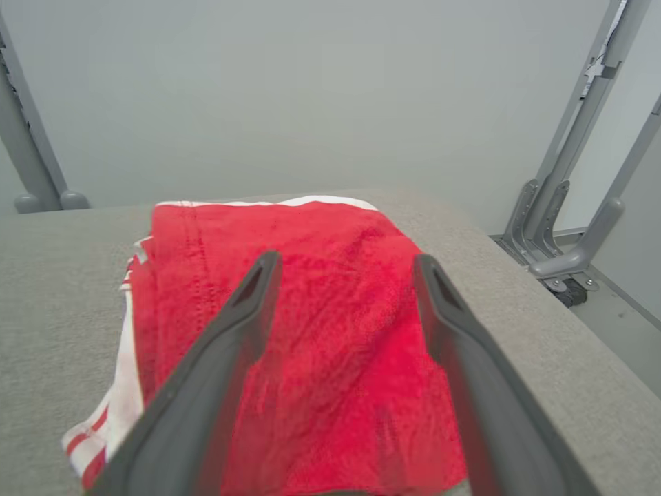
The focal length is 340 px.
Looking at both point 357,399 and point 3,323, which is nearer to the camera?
point 357,399

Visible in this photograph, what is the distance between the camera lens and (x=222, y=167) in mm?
629

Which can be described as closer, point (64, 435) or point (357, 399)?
point (357, 399)

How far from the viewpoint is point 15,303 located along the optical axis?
0.222 metres

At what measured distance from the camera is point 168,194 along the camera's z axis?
0.635 m

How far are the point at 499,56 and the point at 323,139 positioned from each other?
367 millimetres

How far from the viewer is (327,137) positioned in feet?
2.091

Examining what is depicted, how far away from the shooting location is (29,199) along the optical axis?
1.910 feet

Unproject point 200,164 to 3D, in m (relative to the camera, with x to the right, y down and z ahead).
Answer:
(-0.233, -0.150, 0.618)

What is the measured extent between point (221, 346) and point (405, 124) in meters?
0.659

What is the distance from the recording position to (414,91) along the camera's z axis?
0.618 metres

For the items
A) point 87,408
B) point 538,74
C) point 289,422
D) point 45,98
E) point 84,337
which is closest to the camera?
point 289,422

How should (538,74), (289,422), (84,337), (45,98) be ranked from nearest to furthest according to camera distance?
(289,422) < (84,337) < (45,98) < (538,74)

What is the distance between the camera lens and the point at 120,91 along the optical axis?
1.711ft

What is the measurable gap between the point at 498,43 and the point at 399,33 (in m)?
0.199

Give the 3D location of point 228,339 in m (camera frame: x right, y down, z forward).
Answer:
(-0.023, 0.020, 0.077)

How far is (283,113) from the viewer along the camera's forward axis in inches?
23.37

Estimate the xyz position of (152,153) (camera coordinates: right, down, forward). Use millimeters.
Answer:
(-303, -162, 588)

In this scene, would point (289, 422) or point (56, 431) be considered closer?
point (289, 422)

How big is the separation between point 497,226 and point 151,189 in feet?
2.706

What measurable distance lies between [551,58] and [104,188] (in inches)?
34.63

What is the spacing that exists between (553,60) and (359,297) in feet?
2.489

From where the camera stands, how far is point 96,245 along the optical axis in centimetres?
28.0
